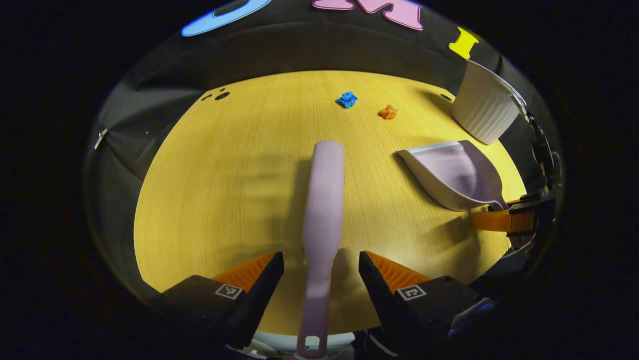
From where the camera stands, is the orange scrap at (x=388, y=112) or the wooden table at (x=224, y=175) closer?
wooden table

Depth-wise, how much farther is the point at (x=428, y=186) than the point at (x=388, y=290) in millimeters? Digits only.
134

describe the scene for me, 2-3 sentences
A wooden table is seen through a wide fisheye lens, with a long lilac tool between two gripper fingers in the foreground. A blue scrap and an orange scrap lie toward the back, with a lilac dustpan and a pale ribbed bin on the right. Behind the table is a dark backdrop with big colourful letters on it.

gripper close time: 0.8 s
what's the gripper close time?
The gripper close time is 0.8 s.

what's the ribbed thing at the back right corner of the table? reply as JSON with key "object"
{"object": "pale bin"}

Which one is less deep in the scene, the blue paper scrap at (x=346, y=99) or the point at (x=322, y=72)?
blue paper scrap at (x=346, y=99)

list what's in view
In view are a wooden table, a long lilac tool, a dustpan, a pale bin, a blue scrap, an orange scrap, gripper fingers and colourful letters on a dark backdrop.

